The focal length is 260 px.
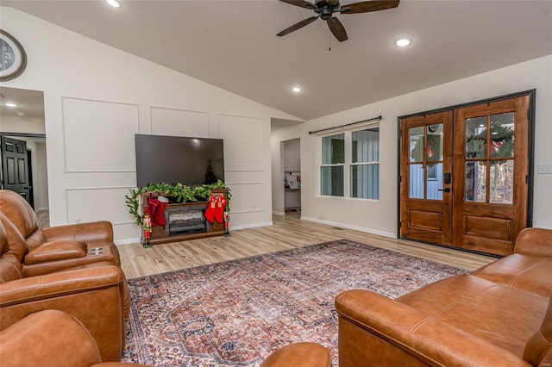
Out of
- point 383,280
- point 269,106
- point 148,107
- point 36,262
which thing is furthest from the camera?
point 269,106

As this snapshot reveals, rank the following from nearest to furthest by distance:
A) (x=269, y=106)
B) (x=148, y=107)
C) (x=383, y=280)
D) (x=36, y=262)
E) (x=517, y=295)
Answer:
1. (x=517, y=295)
2. (x=36, y=262)
3. (x=383, y=280)
4. (x=148, y=107)
5. (x=269, y=106)

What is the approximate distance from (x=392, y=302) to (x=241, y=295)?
1.74 meters

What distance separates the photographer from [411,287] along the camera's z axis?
101 inches

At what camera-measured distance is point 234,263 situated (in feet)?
11.1

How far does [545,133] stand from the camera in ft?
10.1

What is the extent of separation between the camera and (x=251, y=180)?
5.87m

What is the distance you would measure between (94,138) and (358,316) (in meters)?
4.87

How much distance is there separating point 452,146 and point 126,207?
5284mm

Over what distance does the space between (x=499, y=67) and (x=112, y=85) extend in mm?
5690

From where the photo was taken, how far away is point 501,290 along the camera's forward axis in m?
1.39

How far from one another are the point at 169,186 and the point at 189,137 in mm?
985

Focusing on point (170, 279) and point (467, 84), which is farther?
point (467, 84)

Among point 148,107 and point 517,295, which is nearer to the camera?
point 517,295

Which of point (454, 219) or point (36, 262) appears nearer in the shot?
point (36, 262)

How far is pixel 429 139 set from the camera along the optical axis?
162 inches

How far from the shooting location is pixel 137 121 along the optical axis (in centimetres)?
465

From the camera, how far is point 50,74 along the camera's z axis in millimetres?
3980

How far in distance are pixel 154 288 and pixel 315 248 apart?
7.39ft

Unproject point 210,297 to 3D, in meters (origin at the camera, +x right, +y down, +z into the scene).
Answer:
(-0.60, 1.04, 2.41)

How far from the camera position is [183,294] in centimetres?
248

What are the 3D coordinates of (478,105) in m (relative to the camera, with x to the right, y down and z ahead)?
(2.71, -1.05, 3.54)

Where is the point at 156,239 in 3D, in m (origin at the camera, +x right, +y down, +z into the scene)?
(-2.02, 0.94, 4.48)
